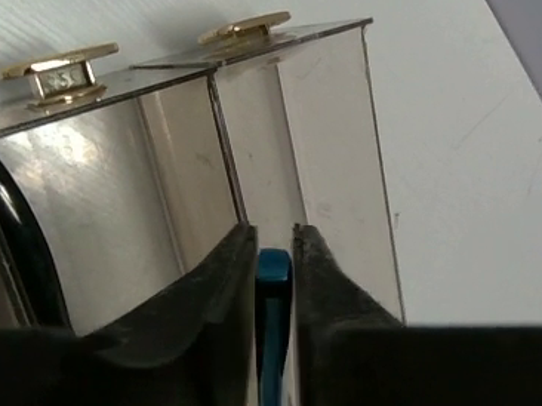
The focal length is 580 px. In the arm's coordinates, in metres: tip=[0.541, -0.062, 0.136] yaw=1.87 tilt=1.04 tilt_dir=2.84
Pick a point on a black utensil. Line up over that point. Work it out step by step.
Black utensil: at (11, 240)
Going straight down, the gripper lands at: (79, 192)
Offset right in the picture ≈ -0.030 m
Offset up in the picture ≈ -0.014 m
Picture right, in the arm's axes = (cos(yaw), sin(yaw)) = (cos(1.87), sin(1.87)) = (-0.295, 0.956)
Picture up, in the arm's axes = (-sin(yaw), cos(yaw)) = (-0.956, -0.295)
Move = offset right · picture right + offset up · picture up = -0.030 · (-0.295, 0.956) + (-0.014) · (-0.956, -0.295) = (0.022, -0.025) m
New position = tip + move = (0.541, -0.062) + (0.022, -0.025) = (0.563, -0.087) m
Length of the move = √(0.022² + (-0.025)²) = 0.033 m
Lined up already (within 0.02 m)? 0.033 ≥ 0.02, so no
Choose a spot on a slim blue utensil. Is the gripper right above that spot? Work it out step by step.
Slim blue utensil: at (273, 359)
Going straight down, the gripper lands at: (79, 192)
Offset right in the picture ≈ -0.010 m (measured parallel to the ground, though from here the point appears right of the landing spot)
Offset up in the picture ≈ -0.027 m
Picture right, in the arm's axes = (cos(yaw), sin(yaw)) = (cos(1.87), sin(1.87)) = (-0.295, 0.956)
Picture up, in the arm's axes = (-sin(yaw), cos(yaw)) = (-0.956, -0.295)
Move = offset right · picture right + offset up · picture up = -0.010 · (-0.295, 0.956) + (-0.027) · (-0.956, -0.295) = (0.029, -0.002) m
New position = tip + move = (0.541, -0.062) + (0.029, -0.002) = (0.570, -0.064) m
Length of the move = √(0.029² + (-0.002)²) = 0.029 m
Lined up (within 0.02 m)? 0.029 ≥ 0.02, so no
